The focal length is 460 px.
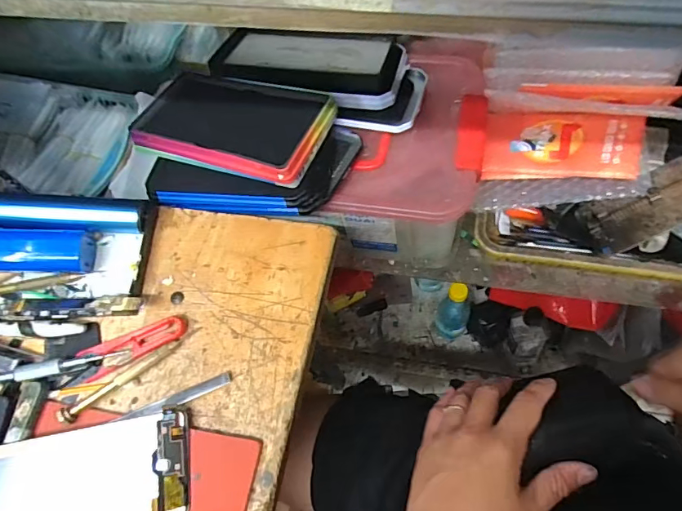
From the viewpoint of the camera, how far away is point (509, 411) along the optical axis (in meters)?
0.354

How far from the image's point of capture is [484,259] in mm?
550

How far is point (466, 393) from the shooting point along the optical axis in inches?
15.69

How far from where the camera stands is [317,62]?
46.0 centimetres

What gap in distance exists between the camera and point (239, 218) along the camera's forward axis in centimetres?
40.9

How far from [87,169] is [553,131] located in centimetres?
54.3

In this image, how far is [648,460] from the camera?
0.335 meters

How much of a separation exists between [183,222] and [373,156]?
0.620ft

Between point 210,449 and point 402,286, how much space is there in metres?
0.684

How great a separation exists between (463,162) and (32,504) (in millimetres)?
442

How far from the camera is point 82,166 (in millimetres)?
576

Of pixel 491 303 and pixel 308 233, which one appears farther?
pixel 491 303

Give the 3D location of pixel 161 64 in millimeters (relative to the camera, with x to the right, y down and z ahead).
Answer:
(-242, -258, 636)

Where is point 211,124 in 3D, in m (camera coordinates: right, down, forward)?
(-0.124, -0.126, 0.449)

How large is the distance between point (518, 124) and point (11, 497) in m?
0.556

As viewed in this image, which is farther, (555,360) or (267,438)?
(555,360)

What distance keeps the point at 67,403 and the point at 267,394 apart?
157mm

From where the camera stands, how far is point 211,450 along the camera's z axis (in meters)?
0.327

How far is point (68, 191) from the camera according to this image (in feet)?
1.834

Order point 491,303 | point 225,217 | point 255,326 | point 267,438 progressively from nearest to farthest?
1. point 267,438
2. point 255,326
3. point 225,217
4. point 491,303

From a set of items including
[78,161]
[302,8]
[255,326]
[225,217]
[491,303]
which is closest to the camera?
[302,8]

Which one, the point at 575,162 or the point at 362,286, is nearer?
the point at 575,162

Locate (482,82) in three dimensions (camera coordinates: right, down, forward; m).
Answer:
(0.152, -0.185, 0.480)
